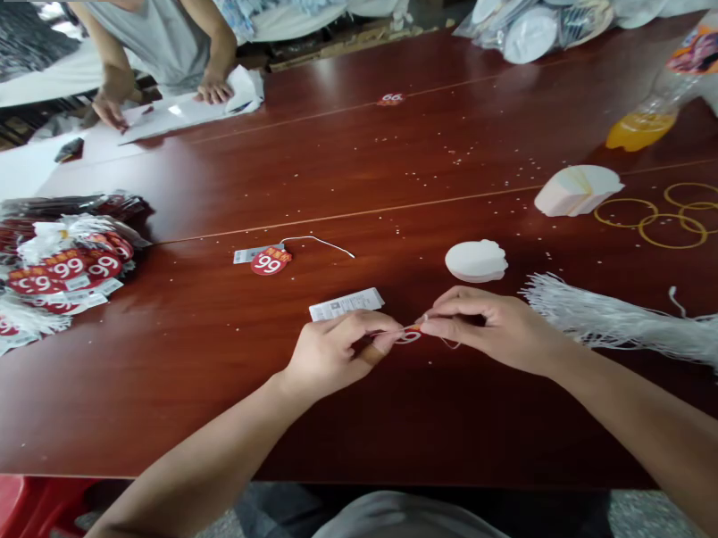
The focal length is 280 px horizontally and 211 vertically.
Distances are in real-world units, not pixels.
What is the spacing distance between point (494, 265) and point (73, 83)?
319.8cm

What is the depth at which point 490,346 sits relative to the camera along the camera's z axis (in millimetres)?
248

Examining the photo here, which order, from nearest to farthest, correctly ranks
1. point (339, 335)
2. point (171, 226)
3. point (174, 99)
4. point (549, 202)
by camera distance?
point (339, 335) < point (549, 202) < point (171, 226) < point (174, 99)

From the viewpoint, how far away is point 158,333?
428mm

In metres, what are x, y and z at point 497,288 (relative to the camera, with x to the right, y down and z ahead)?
(0.178, 0.035, 0.375)

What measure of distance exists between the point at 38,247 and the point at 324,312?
552 millimetres

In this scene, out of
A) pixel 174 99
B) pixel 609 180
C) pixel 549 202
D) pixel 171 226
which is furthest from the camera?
pixel 174 99

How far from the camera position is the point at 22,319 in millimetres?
472

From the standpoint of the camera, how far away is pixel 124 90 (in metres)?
0.968

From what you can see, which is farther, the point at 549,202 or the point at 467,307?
the point at 549,202

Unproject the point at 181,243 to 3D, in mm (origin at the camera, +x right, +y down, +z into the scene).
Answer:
(-354, -66, 535)

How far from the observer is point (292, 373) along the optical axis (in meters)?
0.280

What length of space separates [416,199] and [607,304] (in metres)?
0.315

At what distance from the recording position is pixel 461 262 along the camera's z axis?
0.374 m

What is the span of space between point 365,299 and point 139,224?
58.3 cm

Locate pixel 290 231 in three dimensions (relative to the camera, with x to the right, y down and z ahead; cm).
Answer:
(-12.3, -8.9, 49.4)

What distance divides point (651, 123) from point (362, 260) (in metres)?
0.476

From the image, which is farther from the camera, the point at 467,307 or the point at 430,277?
the point at 430,277

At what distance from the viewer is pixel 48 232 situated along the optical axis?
0.475m

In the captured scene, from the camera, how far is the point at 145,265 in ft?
1.732

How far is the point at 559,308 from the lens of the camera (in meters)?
0.338

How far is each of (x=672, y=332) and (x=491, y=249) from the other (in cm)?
20.3

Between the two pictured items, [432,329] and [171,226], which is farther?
[171,226]
